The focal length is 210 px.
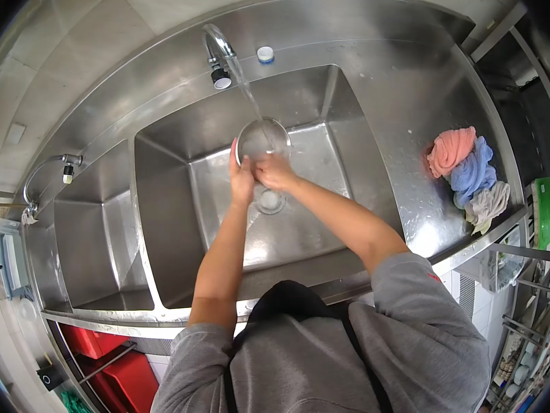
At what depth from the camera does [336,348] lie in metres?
0.175

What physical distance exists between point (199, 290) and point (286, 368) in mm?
204

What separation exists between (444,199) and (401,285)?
1.179 feet

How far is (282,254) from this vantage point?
31.48 inches

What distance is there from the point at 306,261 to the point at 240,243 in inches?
18.98

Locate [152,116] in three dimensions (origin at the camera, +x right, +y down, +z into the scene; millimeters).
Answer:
(-351, -261, 496)

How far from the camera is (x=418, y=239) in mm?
396

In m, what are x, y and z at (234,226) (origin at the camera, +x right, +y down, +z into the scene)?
(-0.075, 0.036, 0.386)

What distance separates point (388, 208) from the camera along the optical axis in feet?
1.524

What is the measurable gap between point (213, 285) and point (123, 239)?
869mm

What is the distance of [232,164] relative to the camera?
442 millimetres

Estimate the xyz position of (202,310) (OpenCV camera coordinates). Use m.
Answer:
(-0.112, 0.160, 0.286)

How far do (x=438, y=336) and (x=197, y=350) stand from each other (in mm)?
257

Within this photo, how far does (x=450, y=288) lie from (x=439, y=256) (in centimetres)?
143.1

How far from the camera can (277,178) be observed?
0.429m

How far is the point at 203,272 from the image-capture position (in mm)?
334

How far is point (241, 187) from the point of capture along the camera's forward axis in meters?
0.422

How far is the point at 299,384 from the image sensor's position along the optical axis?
139 mm
